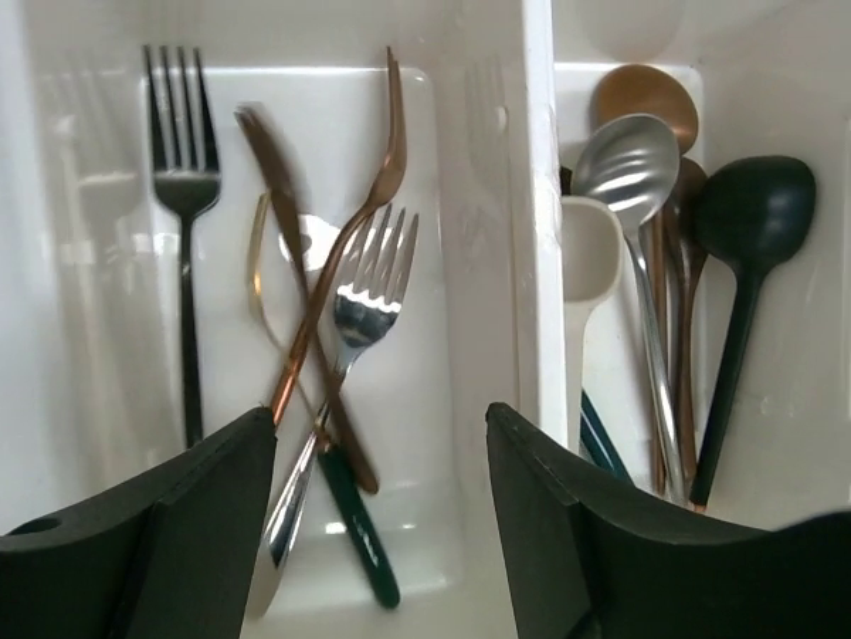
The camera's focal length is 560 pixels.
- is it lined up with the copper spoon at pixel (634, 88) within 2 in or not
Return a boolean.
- false
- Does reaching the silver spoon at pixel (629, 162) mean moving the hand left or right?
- right
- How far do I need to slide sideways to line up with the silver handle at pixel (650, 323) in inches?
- 5.0 in right
